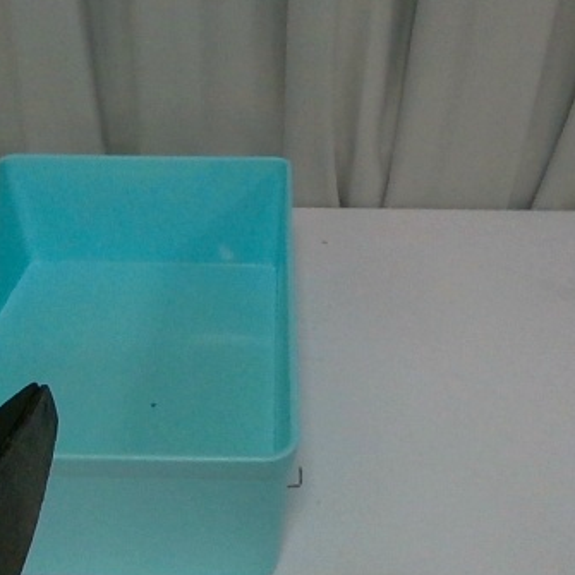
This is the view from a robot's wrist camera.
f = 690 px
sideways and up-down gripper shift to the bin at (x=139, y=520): 2.5 inches left and 7.8 inches down.
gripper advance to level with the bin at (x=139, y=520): 5.2 inches.
